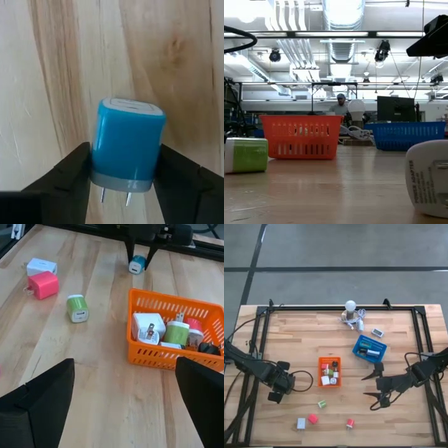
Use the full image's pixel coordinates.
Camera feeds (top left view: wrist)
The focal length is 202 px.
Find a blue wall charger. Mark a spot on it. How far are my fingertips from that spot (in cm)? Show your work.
Where the fingertips would meet: pixel (122, 149), depth ~ 11.0 cm
Blue wall charger: pixel (127, 146), depth ~ 7.8 cm
Ahead = object depth - fingertip depth = 7.8 - 11.0 = -3.2 cm
Right of the fingertips ~ -0.1 cm
Down from the fingertips ~ -0.7 cm
Total distance = sqrt(ahead**2 + right**2 + down**2) = sqrt((-3.2)**2 + (-0.1)**2 + (-0.7)**2) = 3.3 cm
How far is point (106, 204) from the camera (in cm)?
11.9
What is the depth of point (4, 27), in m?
0.10
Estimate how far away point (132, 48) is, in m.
0.10
